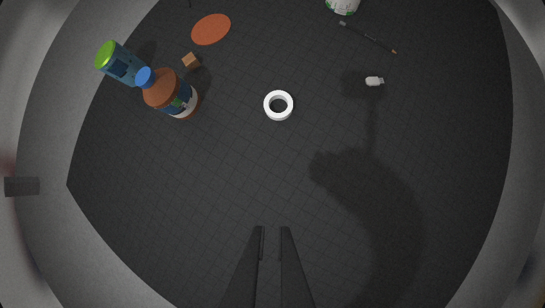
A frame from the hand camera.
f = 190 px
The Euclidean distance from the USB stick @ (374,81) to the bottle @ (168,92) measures 13.8 in.
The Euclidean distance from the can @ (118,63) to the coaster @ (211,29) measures 8.2 in.
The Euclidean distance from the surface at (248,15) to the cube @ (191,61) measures 6.5 in.
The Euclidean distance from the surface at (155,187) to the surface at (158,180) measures 0.7 in.
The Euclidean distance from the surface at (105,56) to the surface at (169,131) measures 8.2 in.
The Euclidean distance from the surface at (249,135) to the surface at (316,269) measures 10.8 in.
